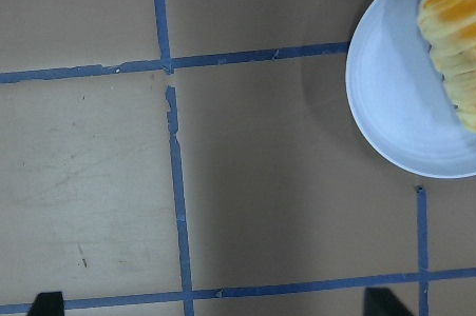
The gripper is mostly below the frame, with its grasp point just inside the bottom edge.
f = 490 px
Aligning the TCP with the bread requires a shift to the right.
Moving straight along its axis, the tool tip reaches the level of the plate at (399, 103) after 0.319 meters.
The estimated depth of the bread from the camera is 0.418 meters.
